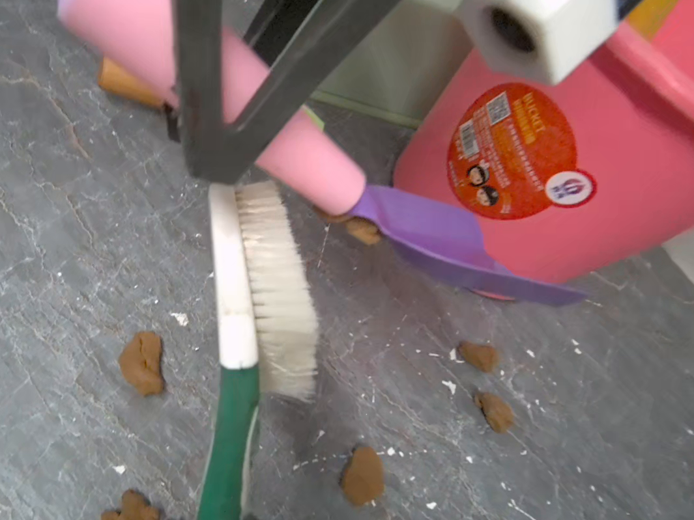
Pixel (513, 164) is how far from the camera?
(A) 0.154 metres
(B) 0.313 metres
(B) 0.313 metres
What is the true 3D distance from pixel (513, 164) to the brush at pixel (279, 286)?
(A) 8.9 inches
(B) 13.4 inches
(A) 8.9 inches
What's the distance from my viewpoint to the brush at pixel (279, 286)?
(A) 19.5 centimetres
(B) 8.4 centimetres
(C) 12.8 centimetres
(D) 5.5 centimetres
(C) 12.8 centimetres
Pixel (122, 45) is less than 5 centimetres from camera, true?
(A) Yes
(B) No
(B) No
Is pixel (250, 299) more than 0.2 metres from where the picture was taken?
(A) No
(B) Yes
(A) No
